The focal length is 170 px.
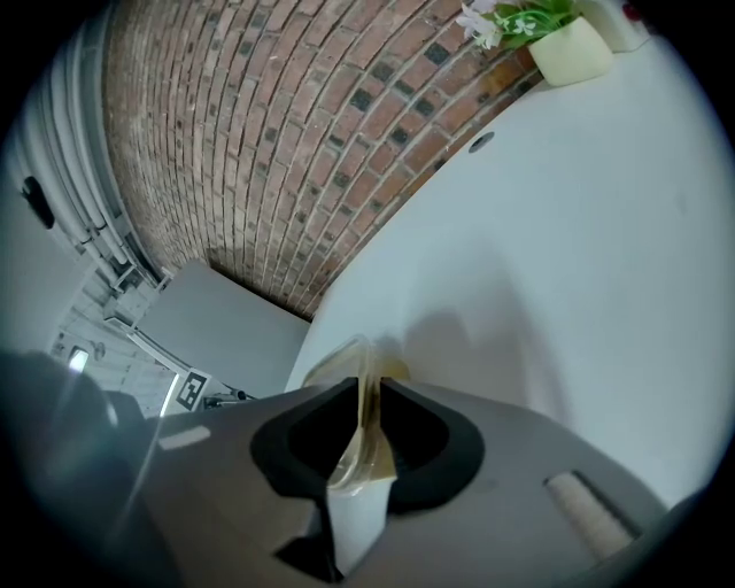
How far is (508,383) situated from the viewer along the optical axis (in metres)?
0.08

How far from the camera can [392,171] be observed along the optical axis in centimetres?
37.2

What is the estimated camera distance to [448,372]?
0.12 meters

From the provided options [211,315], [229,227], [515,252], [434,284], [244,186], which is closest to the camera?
[515,252]

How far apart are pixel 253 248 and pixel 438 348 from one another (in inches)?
33.02

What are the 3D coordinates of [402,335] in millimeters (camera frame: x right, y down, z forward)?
(40, 47, 188)

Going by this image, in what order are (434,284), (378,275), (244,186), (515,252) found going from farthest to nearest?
(244,186) > (378,275) > (434,284) > (515,252)

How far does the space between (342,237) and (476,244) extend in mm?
472

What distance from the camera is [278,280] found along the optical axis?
851mm

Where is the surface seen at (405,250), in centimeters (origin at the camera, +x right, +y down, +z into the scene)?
(6.5, -7.1, 27.7)

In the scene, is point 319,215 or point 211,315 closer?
point 319,215

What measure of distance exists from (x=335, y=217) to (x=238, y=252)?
23.16 inches

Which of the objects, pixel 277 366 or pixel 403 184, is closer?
pixel 403 184

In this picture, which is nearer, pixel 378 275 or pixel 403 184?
pixel 378 275

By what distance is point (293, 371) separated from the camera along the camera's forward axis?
0.56 metres

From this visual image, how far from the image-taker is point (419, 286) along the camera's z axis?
0.20m

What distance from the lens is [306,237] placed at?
591mm

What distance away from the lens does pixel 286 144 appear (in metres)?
0.35

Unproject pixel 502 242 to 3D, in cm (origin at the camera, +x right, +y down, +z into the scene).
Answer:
(12.0, -4.5, 12.6)

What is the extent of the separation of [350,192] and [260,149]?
29.8cm

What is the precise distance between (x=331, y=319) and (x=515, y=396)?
434mm

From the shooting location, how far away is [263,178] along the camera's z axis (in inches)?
16.96

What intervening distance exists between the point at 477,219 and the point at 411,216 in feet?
0.60
